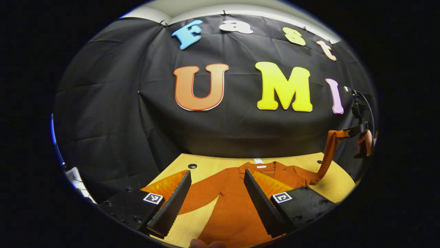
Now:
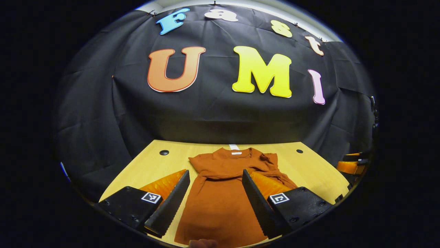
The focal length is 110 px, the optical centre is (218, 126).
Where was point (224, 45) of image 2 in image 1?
[246, 61]
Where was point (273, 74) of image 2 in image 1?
[294, 89]
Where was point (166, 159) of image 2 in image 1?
[194, 172]
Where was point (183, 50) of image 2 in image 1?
[206, 67]
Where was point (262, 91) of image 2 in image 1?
[285, 107]
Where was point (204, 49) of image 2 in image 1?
[227, 67]
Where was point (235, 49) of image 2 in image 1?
[256, 65]
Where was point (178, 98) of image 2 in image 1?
[207, 116]
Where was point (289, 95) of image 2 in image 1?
[310, 109]
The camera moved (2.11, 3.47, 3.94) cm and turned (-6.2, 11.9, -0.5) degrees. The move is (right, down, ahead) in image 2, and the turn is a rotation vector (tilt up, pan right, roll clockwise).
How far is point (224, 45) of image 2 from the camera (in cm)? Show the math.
In image 1: (246, 61)
Lens distortion: too large to triangulate
Estimated depth ≈ 42.4 cm
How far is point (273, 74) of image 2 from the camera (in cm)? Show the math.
In image 1: (294, 89)
Lens distortion: too large to triangulate
Estimated depth ≈ 47.0 cm
